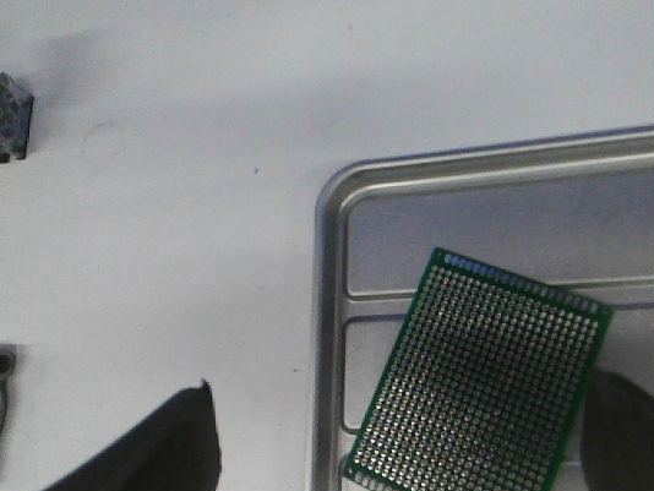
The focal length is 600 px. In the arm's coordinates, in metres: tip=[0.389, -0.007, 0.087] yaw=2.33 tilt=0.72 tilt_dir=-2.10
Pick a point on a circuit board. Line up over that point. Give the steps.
Circuit board: pixel (480, 403)
Going straight down, the gripper lands at: (463, 439)
Error right in the picture ≈ 0.006 m
Error up in the picture ≈ 0.011 m
Picture right, in the arm's axes = (cos(yaw), sin(yaw)) = (cos(2.33), sin(2.33)) = (-0.688, 0.725)
Picture up, in the arm's axes = (-sin(yaw), cos(yaw)) = (-0.725, -0.688)
Move = error right · picture right + error up · picture up = 0.006 · (-0.688, 0.725) + 0.011 · (-0.725, -0.688) = (-0.012, -0.003) m
Target = tip + move = (0.389, -0.007) + (-0.012, -0.003) = (0.377, -0.010) m
Length of the move = √((-0.012)² + (-0.003)²) = 0.012 m
Lined up before the move (within 0.02 m)? 0.012 < 0.02, so yes
